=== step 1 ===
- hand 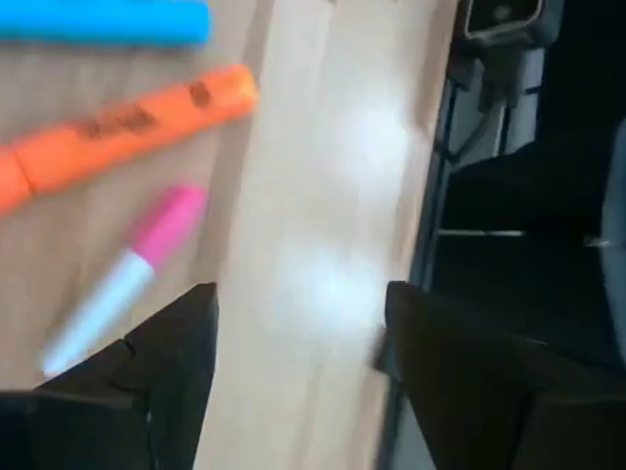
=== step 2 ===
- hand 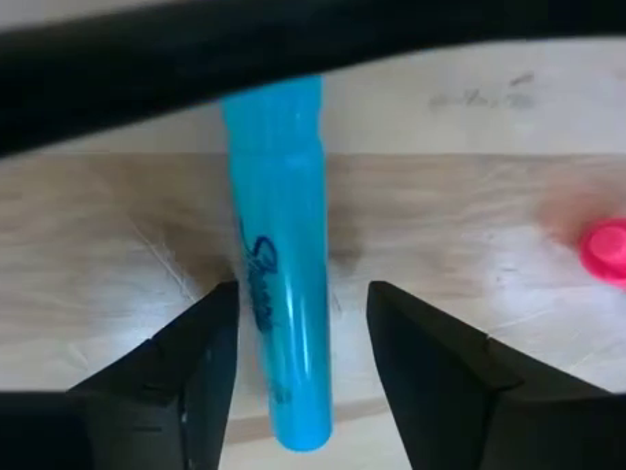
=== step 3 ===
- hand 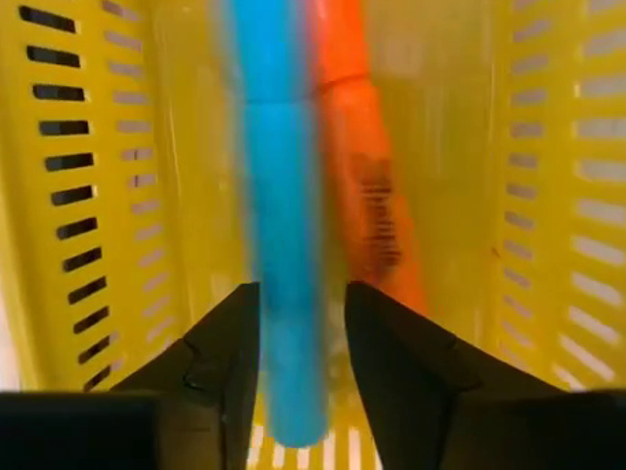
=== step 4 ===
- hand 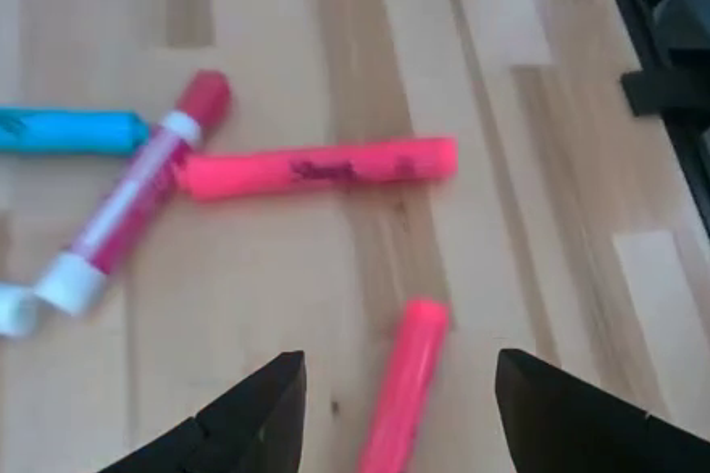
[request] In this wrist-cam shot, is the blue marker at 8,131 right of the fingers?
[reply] no
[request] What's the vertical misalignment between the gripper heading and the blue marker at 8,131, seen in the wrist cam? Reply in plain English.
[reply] Aligning the fingers with the blue marker at 8,131, as seen in the wrist camera, takes a vertical move of 4.3 cm up.
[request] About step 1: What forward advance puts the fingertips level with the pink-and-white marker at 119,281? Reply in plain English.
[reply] The pink-and-white marker at 119,281 lies ahead of the gripper tips, along the gripper axis, by 6.2 cm.
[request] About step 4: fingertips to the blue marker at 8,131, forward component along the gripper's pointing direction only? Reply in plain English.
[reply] Ignoring sideways offset, the blue marker at 8,131 is ahead of the fingertips along the tool axis by 11.9 cm.
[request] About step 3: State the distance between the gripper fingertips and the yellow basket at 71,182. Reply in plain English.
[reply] Distance from the claw tips to the yellow basket at 71,182 is estimated at 6.0 cm.
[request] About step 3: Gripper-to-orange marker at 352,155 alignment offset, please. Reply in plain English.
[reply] To center the orange marker at 352,155 on the tool axis, the gripper moves 0.9 cm right and 3.6 cm up.
